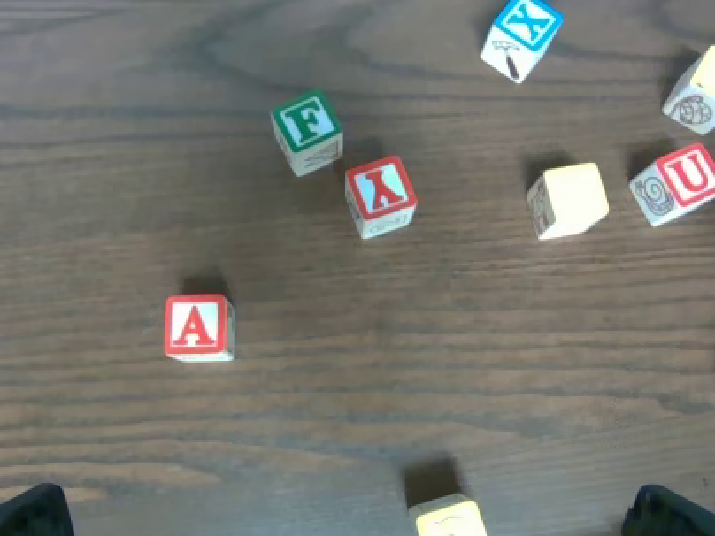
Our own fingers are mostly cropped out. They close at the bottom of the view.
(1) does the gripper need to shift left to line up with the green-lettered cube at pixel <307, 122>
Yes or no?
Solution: Yes
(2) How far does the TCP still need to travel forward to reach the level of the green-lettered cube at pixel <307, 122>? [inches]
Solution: 10.0in or so.
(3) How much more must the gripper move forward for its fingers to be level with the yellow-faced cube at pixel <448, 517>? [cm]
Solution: Still 13.2cm.
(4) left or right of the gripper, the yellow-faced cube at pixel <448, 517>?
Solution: From what I can see, right.
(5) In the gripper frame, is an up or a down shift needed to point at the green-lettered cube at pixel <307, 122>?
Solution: It's up.
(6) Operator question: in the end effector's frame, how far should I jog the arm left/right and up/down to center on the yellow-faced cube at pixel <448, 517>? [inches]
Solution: You'd move 2.0in right and 5.3in down.
